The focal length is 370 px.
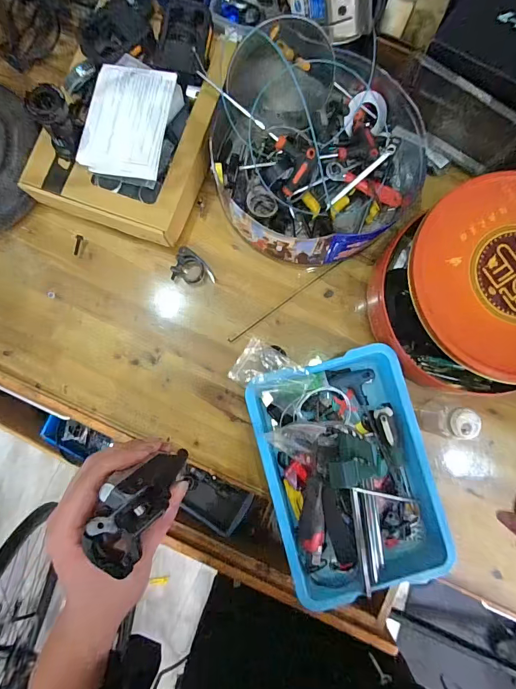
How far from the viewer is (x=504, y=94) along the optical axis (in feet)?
1.673

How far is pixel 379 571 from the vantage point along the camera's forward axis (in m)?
0.506

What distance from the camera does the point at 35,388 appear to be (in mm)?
553

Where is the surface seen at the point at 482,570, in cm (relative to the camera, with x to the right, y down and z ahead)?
(33.1, 33.2, 54.5)

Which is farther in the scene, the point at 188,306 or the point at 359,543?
the point at 188,306

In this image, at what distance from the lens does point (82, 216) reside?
1.878 ft

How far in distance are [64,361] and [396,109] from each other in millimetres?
638

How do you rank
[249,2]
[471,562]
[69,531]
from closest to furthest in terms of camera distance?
[69,531] → [471,562] → [249,2]

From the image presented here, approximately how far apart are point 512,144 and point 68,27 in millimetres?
722

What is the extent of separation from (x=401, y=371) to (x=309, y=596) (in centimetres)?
32.8

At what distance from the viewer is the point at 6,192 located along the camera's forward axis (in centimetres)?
55.1

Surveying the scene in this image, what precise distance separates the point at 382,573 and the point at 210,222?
0.570 metres

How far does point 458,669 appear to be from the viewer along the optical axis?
125.2cm

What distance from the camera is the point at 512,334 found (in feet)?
1.542

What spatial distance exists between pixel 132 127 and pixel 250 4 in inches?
13.15

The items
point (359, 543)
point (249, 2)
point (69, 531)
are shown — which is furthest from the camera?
point (249, 2)

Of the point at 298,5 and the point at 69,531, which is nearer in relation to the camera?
the point at 69,531

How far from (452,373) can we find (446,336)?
0.372ft

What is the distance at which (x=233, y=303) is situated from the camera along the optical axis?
0.570 meters

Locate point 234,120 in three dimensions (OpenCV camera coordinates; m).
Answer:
(-0.036, -0.335, 0.547)

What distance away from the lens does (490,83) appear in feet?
1.693

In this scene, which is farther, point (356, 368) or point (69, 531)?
point (356, 368)

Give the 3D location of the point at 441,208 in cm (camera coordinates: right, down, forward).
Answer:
(23.7, -17.6, 47.7)
